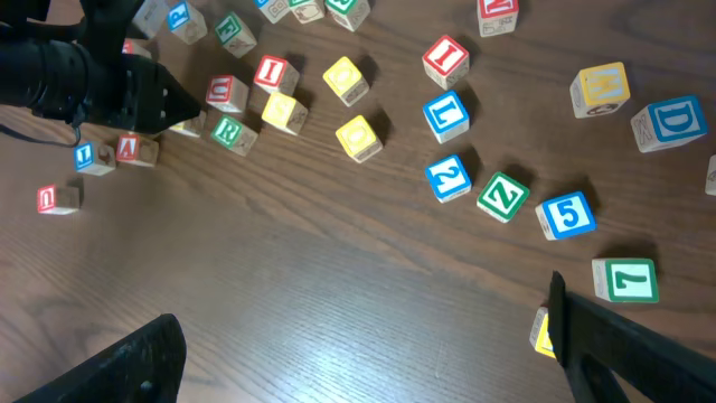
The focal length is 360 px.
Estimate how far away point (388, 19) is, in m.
0.370
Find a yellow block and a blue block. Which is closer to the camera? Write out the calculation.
Yellow block: pixel (341, 76), depth ≈ 34.4 cm
Blue block: pixel (445, 174), depth ≈ 30.3 cm
Depths: 30.3 < 34.4
Closer to the camera: blue block
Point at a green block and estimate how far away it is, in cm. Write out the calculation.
Position in the image: (503, 196)
Endpoints: (485, 186), (519, 208)
Apparent size = √((519 − 485)² + (208 − 186)²) = 40 px
True size ≈ 3.1 cm
Distance from the camera = focal length × true size / apparent size = 360 × 3.1 / 40 = 27.9 cm
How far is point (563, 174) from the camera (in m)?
0.303
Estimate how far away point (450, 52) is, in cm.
31.5
